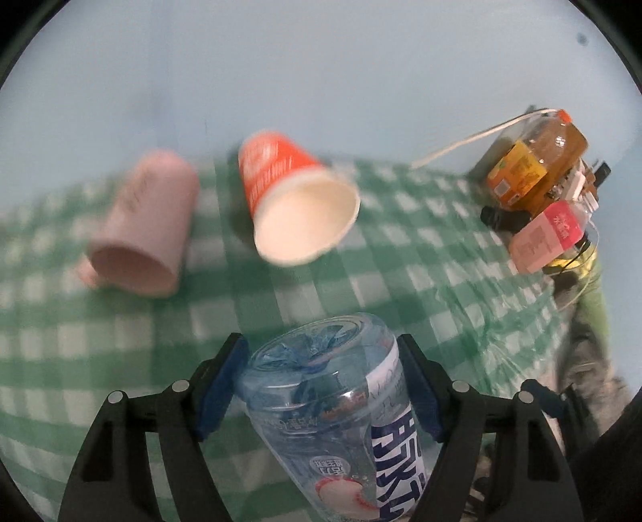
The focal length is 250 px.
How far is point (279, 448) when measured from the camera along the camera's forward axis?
7.0 centimetres

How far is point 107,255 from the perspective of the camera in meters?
0.14

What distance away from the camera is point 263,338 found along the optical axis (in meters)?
0.18

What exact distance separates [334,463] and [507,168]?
0.51 meters

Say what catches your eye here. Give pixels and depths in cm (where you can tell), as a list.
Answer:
- orange paper cup [297,200]: 23.0 cm
- clear plastic cup [341,406]
- green checked cloth [401,281]: 24.4 cm
- pink mug [145,221]: 12.5 cm

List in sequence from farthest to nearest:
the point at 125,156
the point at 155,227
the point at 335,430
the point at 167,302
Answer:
the point at 125,156 > the point at 167,302 > the point at 155,227 > the point at 335,430

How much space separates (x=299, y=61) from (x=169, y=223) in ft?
0.63

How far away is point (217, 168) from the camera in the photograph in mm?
250

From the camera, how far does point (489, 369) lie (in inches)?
8.61

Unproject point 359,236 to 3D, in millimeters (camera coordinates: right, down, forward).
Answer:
(43, -35, 256)

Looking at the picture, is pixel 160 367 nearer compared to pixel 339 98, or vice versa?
pixel 160 367

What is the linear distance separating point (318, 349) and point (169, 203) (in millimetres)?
142

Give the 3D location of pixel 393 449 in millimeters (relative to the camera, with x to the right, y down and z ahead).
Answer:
(28, 67, 71)

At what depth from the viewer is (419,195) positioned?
32.6 cm

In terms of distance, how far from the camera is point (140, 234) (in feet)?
0.39

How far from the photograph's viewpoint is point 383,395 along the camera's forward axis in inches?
2.76

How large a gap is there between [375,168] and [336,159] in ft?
0.19

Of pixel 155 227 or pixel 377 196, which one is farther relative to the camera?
pixel 377 196
